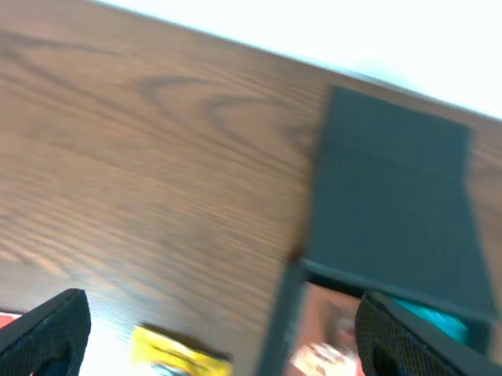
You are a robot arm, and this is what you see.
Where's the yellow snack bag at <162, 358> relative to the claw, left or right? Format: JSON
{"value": "left"}
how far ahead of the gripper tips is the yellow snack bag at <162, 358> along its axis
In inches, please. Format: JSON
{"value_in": 6.8}
